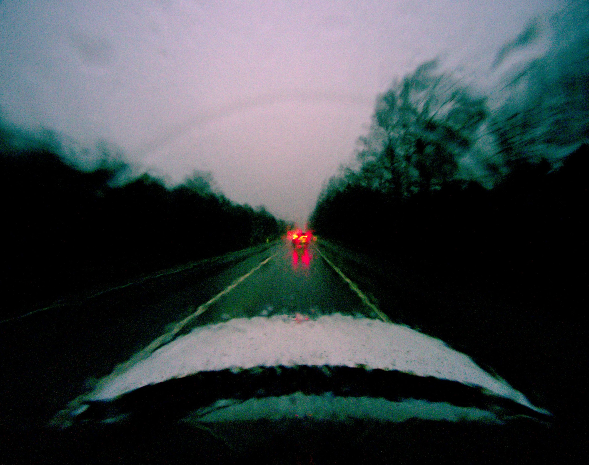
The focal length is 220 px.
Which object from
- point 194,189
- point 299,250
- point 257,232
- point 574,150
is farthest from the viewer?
point 257,232

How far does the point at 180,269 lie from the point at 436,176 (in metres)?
16.8

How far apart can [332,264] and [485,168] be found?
349 inches

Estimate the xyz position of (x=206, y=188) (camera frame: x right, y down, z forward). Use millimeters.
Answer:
(-13522, -6187, 32279)

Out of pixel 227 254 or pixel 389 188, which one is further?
pixel 389 188

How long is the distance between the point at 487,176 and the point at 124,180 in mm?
26445

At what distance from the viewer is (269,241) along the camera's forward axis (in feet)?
128

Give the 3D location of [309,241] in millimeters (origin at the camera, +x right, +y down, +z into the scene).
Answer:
(1152, 1037, 22931)

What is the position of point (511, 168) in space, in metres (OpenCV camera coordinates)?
(9.30, -2.72, 9.63)

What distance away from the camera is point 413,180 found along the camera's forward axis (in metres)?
18.0

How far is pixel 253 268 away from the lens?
30.6 feet

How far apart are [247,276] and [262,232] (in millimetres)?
33643

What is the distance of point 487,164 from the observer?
1077 centimetres

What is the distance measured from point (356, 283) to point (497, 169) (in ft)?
32.7

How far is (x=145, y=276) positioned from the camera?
8568mm

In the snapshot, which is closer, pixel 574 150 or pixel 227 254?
pixel 574 150

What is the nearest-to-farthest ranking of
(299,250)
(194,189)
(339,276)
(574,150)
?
(339,276) → (574,150) → (299,250) → (194,189)

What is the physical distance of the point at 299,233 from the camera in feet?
75.4

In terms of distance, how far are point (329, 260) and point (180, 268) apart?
23.5 ft

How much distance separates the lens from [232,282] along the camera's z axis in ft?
21.8

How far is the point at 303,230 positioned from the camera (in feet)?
75.2

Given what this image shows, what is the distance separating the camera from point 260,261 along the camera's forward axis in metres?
11.0

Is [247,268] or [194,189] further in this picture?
[194,189]
